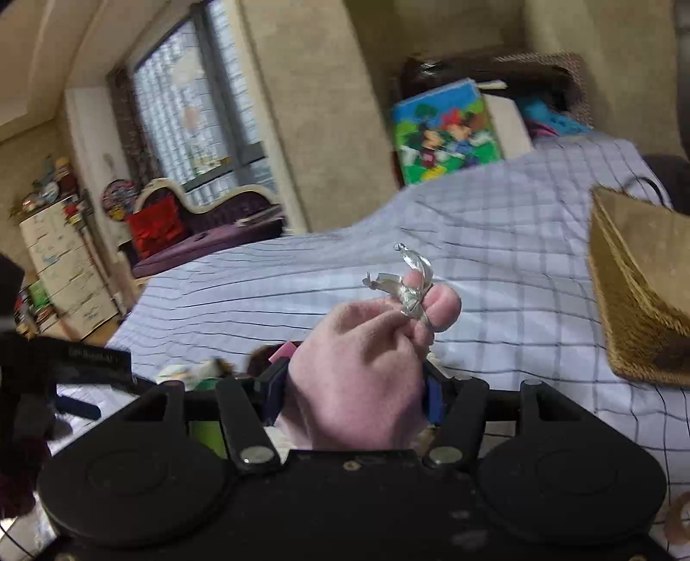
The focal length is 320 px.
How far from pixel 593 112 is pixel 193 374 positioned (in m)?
1.06

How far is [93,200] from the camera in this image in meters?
1.93

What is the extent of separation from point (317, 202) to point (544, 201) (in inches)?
26.69

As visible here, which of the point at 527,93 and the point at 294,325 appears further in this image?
the point at 527,93

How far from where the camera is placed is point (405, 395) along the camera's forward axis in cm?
10.5

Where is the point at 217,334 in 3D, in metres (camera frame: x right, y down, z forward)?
(-0.226, 0.084, 0.500)

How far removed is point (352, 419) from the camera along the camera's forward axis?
0.10 m

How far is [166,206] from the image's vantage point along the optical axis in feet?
6.97

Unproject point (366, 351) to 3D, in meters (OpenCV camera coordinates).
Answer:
(0.005, 0.024, 0.114)

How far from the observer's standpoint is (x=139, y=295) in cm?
214.2

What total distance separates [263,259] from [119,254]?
2.04 m

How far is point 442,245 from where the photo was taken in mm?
409

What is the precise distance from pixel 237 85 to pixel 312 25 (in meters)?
1.58

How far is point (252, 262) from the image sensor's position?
2.445 feet

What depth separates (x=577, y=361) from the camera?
0.780ft

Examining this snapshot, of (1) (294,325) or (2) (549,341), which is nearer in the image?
(2) (549,341)

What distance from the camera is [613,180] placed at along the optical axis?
381mm

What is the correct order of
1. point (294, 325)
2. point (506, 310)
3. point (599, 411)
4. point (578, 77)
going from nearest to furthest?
point (599, 411)
point (506, 310)
point (294, 325)
point (578, 77)

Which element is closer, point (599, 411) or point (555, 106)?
point (599, 411)

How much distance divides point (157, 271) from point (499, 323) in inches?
84.84

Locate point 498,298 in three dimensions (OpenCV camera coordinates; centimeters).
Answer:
(14.8, 1.5, 30.7)

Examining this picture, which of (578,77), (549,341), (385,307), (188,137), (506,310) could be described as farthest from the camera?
(188,137)

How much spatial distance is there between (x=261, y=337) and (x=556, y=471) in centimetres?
43.3
